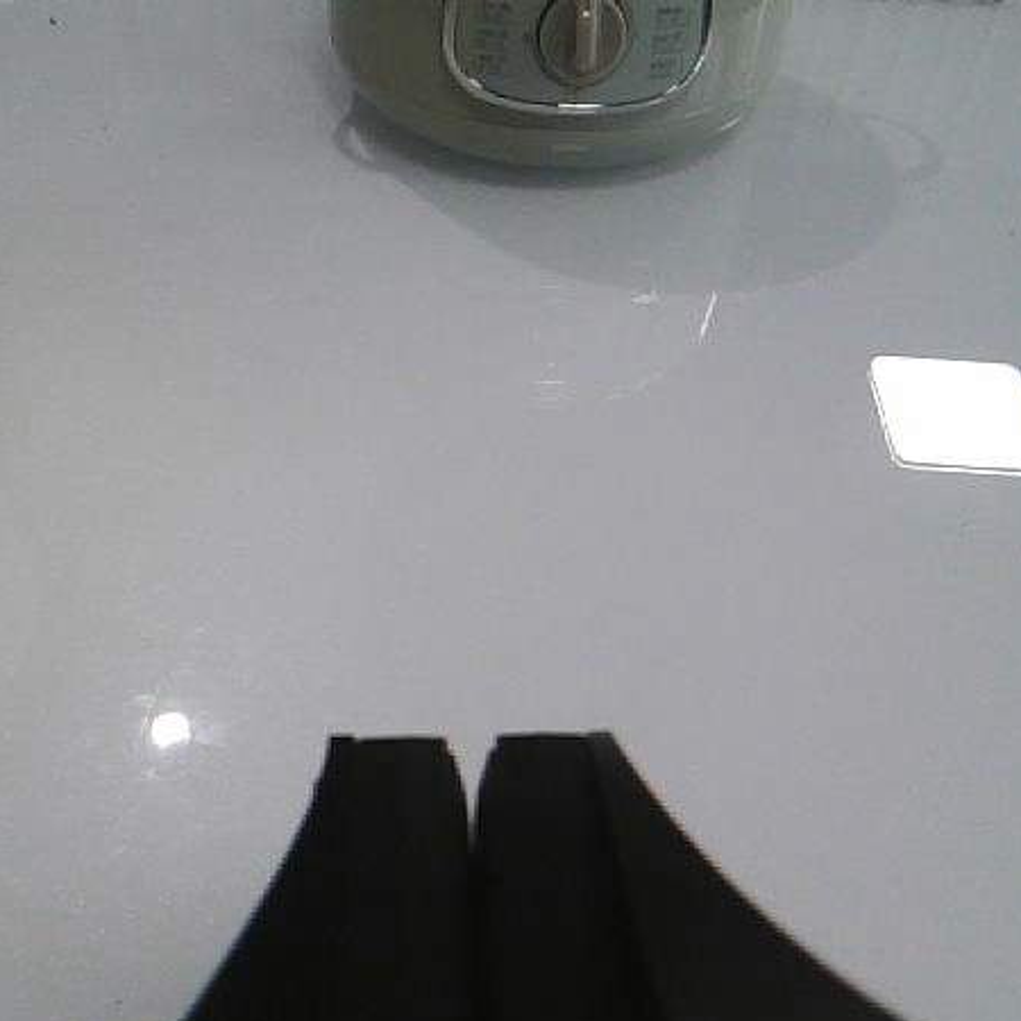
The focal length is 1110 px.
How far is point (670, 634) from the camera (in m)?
0.377
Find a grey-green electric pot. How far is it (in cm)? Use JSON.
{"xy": [520, 80], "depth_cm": 51.7}
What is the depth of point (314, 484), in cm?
42.2
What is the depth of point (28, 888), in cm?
31.5
